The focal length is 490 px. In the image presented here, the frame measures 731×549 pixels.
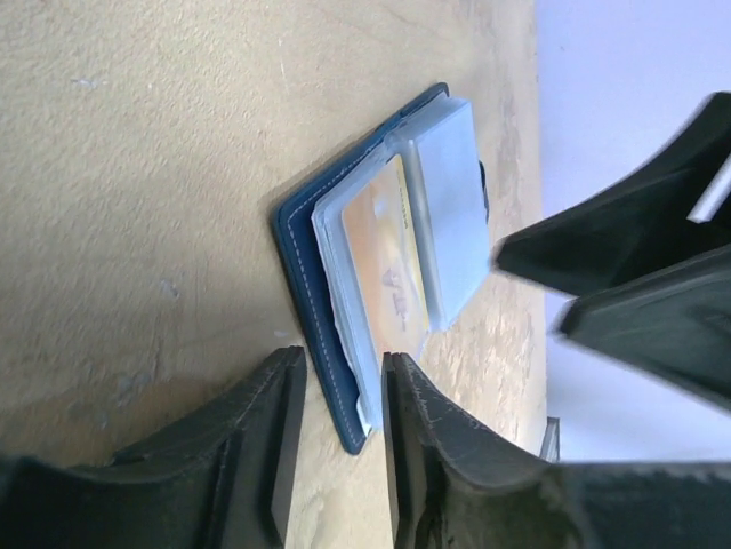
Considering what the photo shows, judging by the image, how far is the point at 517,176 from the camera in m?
0.43

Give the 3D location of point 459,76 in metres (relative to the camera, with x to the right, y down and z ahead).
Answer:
(0.055, -0.116, 0.287)

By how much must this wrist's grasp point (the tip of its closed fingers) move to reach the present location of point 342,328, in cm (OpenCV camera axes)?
(-0.1, -0.6, 2.1)

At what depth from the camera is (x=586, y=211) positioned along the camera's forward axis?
0.19m

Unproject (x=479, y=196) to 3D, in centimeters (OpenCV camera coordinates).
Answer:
(5.9, -4.1, 25.7)

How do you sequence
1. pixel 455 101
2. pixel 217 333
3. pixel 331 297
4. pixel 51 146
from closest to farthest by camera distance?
pixel 51 146 < pixel 217 333 < pixel 331 297 < pixel 455 101

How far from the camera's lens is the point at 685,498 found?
0.03 metres

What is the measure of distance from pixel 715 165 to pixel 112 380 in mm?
223

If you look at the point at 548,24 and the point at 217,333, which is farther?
the point at 548,24

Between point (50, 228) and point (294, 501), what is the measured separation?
0.12m

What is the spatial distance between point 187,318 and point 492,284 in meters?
0.29

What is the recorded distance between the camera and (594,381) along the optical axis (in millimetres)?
662

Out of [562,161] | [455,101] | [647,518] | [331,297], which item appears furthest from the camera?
[562,161]

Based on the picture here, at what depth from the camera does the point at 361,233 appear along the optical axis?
17.0 cm

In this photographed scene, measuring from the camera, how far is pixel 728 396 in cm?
15.5

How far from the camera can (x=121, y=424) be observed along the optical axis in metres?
0.10

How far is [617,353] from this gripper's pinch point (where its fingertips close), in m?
0.09

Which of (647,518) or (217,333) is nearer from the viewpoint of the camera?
(647,518)

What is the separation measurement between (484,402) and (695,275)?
0.816 ft

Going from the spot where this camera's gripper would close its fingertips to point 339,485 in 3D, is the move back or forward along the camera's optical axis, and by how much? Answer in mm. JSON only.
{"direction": "forward", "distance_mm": 41}

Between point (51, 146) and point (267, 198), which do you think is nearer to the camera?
point (51, 146)

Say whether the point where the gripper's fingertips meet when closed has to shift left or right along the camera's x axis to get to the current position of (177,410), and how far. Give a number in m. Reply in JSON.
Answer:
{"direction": "left", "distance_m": 0.039}

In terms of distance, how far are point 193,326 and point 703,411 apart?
2.273 feet

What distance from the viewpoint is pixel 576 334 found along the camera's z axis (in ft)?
0.48

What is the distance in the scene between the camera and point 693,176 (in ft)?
0.64

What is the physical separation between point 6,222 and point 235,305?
5.9 centimetres

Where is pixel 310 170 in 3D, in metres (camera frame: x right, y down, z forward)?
(-0.018, -0.034, 0.162)
